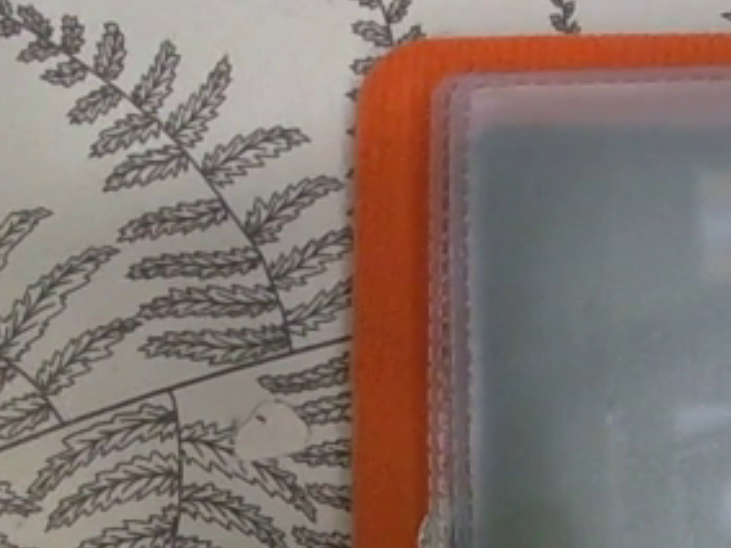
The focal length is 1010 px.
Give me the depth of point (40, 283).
roughly 10.2 cm
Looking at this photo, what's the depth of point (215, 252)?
roughly 10.4 cm
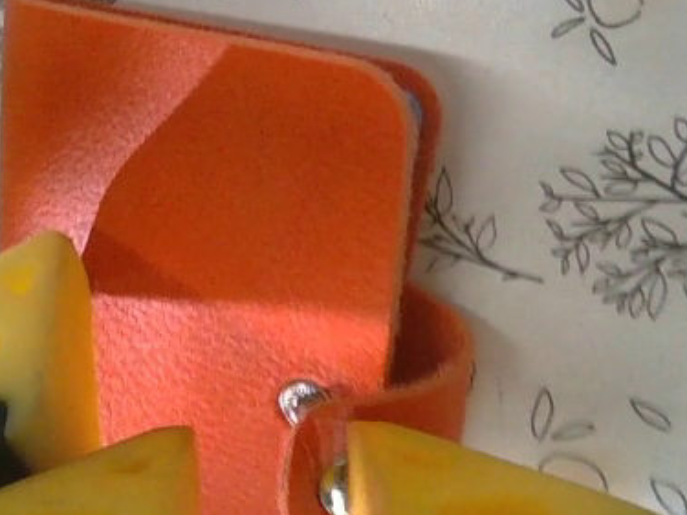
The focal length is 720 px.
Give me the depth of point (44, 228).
roughly 11.2 cm
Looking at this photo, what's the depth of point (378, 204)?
roughly 8.9 cm
